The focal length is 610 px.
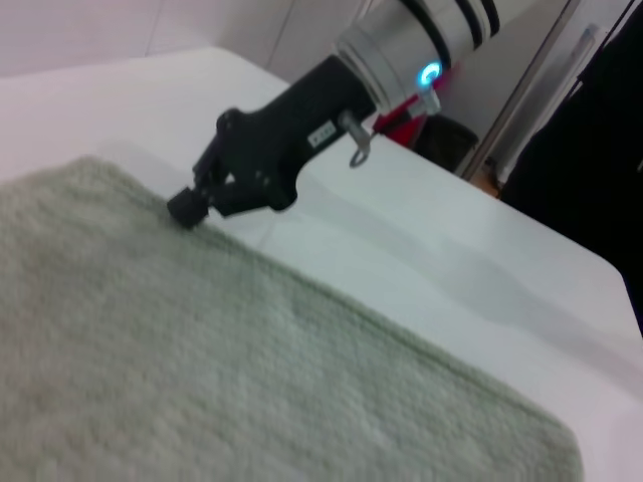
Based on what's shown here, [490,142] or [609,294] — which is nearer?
[609,294]

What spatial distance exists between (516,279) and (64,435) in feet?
1.477

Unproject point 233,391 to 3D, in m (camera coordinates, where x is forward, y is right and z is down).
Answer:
(0.300, -0.040, 0.072)

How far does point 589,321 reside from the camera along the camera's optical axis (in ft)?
1.876

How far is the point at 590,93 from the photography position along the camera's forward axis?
1212mm

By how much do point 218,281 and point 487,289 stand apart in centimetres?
26.9

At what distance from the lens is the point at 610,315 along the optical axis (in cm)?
60.9

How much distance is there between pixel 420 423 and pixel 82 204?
0.237 meters

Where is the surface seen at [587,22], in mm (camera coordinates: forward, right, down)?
(3086, 1360, -1106)

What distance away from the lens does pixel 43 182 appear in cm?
37.7

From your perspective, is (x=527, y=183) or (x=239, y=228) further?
(x=527, y=183)

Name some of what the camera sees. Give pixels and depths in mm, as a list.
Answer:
- towel (202, 382): 296 mm

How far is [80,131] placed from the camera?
46.2 cm

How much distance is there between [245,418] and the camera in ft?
0.949

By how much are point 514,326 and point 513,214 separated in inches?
11.44

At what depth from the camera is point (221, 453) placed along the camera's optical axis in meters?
0.268

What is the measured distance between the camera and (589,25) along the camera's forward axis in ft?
10.083

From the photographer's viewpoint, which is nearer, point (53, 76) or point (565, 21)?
point (53, 76)
